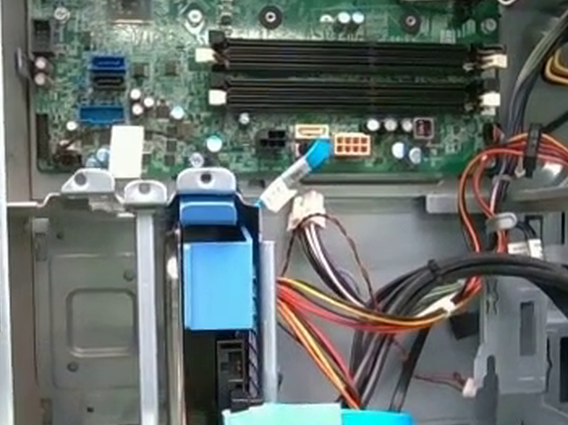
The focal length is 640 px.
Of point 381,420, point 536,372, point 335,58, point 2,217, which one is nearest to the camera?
point 2,217

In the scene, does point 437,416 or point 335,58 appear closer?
point 335,58

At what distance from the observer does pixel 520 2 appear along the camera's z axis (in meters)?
0.370

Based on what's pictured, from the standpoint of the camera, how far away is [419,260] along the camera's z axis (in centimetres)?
36.5

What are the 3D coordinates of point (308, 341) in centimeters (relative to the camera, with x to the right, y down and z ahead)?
(1.1, 5.8, 28.5)

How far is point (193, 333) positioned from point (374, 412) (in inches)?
2.36

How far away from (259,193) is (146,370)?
17.1cm

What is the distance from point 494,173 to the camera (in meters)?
0.360

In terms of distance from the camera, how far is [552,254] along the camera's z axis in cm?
31.4

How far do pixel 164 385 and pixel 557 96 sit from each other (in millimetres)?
293

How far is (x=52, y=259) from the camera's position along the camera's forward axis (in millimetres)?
332

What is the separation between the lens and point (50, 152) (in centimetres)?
31.8

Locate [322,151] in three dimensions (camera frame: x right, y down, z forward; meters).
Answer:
(0.017, -0.027, 0.293)

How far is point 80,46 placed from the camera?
323 millimetres

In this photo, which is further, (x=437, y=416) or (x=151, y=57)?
(x=437, y=416)

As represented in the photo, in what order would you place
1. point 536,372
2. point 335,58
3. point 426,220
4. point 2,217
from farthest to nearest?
point 426,220
point 335,58
point 536,372
point 2,217

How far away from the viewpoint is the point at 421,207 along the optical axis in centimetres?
36.5

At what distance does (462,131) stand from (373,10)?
8.1 cm

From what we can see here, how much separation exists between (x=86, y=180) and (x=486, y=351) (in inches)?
8.46

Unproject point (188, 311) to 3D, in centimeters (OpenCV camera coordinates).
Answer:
(-2.9, 3.0, 18.8)

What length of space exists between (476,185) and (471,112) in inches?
1.70

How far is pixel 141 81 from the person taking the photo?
1.073 ft

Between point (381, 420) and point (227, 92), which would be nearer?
point (381, 420)
